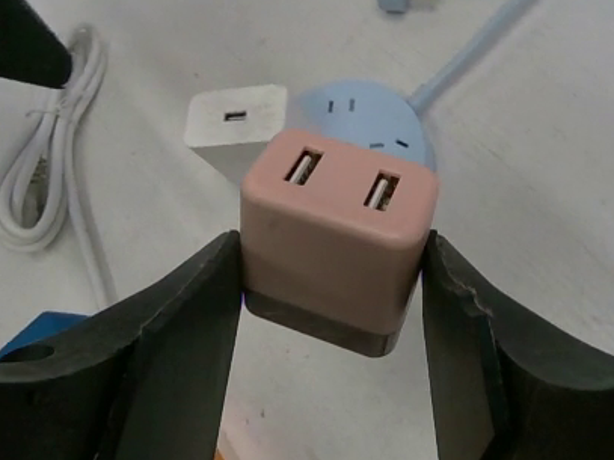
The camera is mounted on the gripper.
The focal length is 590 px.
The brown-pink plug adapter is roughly 4cm across.
